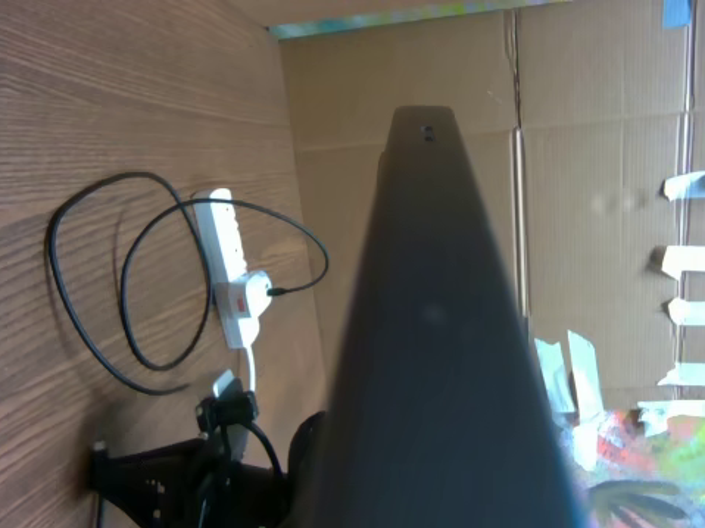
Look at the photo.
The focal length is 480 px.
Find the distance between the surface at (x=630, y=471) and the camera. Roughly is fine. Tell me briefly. Looks like 102 cm.
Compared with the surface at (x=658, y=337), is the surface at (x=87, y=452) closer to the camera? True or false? true
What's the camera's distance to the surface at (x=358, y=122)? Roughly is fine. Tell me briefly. Close to 95 cm.
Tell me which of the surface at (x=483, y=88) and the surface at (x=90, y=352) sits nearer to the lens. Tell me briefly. The surface at (x=90, y=352), I think.
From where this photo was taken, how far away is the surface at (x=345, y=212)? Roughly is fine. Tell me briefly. The depth is 99 cm.
